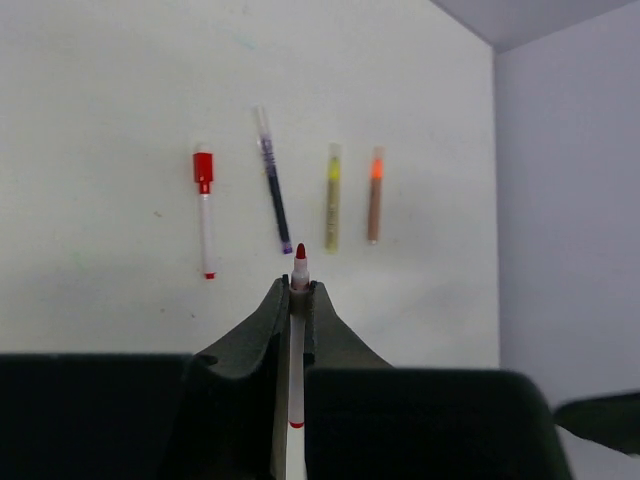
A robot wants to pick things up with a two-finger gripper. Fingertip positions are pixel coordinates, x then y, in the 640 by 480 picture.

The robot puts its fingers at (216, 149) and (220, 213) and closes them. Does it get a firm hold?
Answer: No

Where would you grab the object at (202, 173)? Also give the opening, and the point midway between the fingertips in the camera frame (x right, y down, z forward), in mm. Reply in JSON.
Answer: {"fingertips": [[181, 173], [221, 175]], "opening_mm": 36, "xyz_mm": [-98, -57, 330]}

